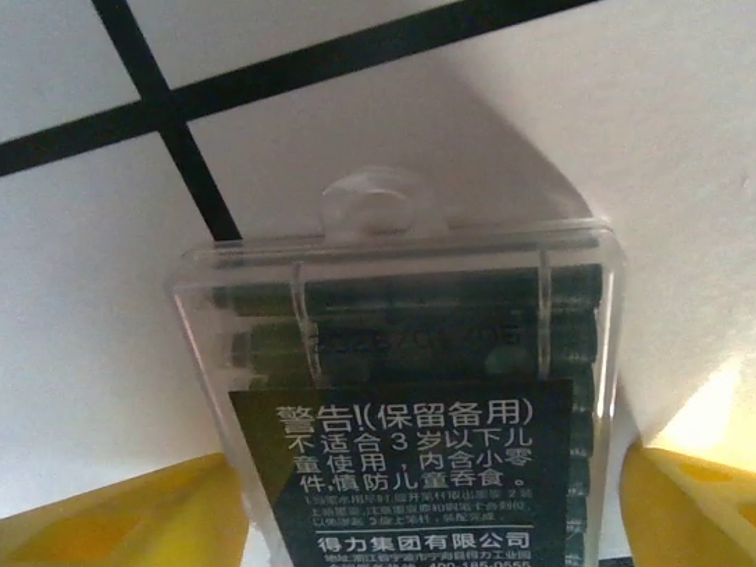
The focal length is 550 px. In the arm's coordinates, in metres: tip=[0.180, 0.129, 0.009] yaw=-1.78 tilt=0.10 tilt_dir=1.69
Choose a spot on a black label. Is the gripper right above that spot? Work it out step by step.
Black label: at (421, 425)
Spot straight below the gripper: (432, 480)
Offset right in the picture ≈ 0.000 m
Offset up in the picture ≈ 0.021 m
Picture right, in the arm's axes = (cos(yaw), sin(yaw)) = (cos(-1.78), sin(-1.78)) = (-0.208, -0.978)
Picture up, in the arm's axes = (-sin(yaw), cos(yaw)) = (0.978, -0.208)
Move = offset right * picture right + offset up * picture up = 0.000 * (-0.208, -0.978) + 0.021 * (0.978, -0.208) = (0.021, -0.004) m
Goal = tip + move = (0.180, 0.129) + (0.021, -0.004) = (0.201, 0.125) m
Length of the move = sqrt(0.021^2 + (-0.004)^2) = 0.021 m
Lined up (within 0.02 m)? 0.021 >= 0.02, so no
